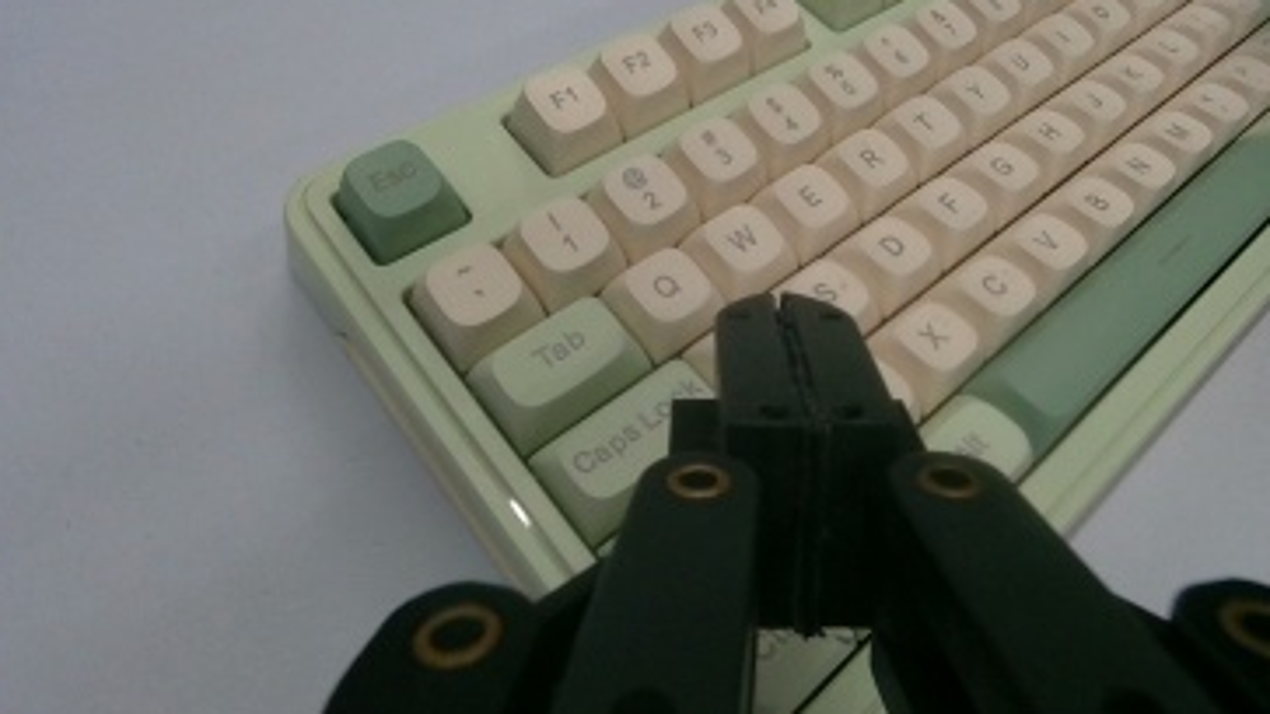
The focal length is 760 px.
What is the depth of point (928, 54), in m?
0.185
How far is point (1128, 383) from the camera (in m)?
0.146
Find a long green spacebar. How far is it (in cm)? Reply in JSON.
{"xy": [1065, 358], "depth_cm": 14.2}
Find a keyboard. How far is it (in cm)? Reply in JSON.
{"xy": [1023, 127], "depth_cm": 17.5}
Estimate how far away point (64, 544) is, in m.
0.134
